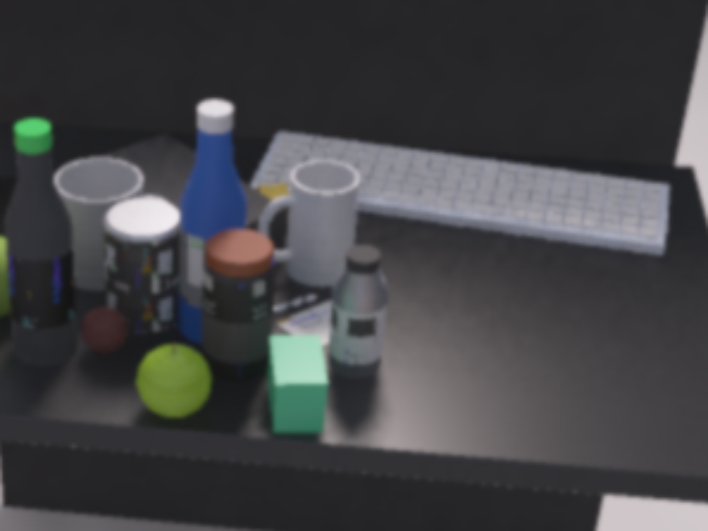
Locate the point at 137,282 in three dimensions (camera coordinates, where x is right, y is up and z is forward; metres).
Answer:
(-0.200, -0.015, 1.427)

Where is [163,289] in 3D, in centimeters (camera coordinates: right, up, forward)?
(-17.7, -2.2, 143.9)

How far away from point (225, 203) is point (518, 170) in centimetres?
47.0

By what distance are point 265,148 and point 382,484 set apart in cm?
67.2

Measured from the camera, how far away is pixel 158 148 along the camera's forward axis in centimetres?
165.0

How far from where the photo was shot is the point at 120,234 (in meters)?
1.407

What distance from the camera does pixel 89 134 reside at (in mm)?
1793

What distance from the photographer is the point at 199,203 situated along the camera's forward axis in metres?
1.382

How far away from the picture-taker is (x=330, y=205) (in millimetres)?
1504

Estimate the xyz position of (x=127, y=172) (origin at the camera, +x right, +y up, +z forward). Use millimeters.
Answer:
(-224, 93, 1535)

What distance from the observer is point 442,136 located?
196.1 centimetres

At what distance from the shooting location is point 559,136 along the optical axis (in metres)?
1.955

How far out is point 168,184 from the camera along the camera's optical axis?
1587mm

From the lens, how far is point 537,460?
134.5 centimetres
